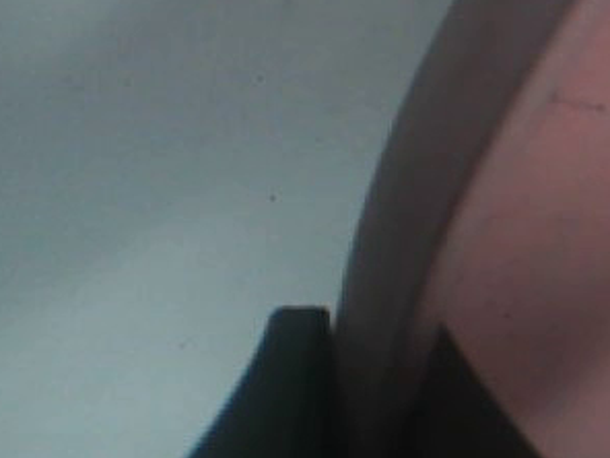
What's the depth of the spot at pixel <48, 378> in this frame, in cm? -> ~25.0 cm
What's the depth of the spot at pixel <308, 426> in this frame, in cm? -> ~9.3 cm
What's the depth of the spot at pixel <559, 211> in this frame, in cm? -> ~11.2 cm
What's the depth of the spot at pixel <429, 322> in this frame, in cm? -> ~8.9 cm
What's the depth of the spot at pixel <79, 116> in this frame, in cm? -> ~21.8 cm
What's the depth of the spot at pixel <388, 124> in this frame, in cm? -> ~26.5 cm
